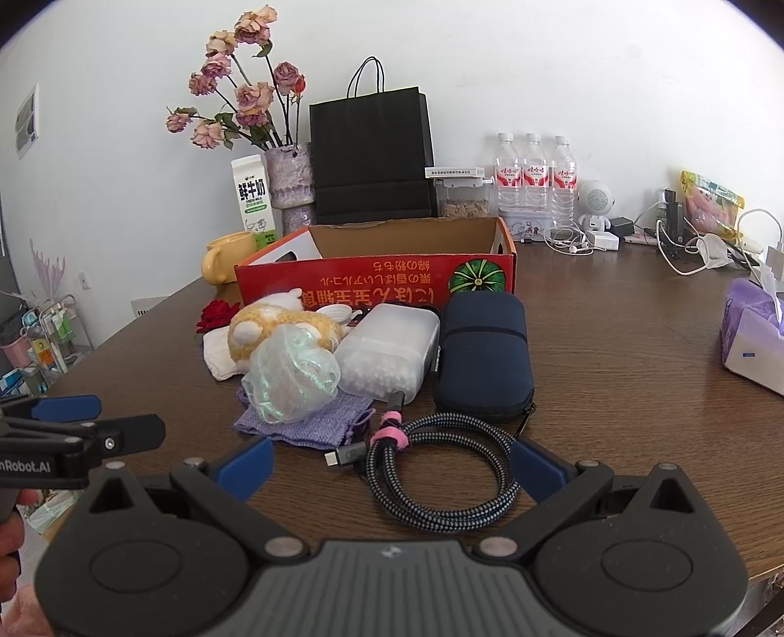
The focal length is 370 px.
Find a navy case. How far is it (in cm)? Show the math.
Position in the image: (483, 353)
Opposite edges: (441, 349), (530, 359)
Size in the image = sqrt((530 - 441)^2 + (359 - 349)^2) = 90 px
Physical size ≈ 6.7 cm
Distance = focal length * physical size / size in the image = 370 * 6.7 / 90 = 27.5 cm
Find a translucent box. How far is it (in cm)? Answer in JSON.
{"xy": [392, 353], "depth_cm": 25.5}
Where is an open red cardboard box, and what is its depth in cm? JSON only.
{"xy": [373, 284], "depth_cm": 38.6}
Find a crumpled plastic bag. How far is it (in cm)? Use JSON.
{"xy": [289, 378], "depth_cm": 22.4}
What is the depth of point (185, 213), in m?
0.951
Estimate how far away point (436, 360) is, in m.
0.266
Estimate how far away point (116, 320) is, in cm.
129.2
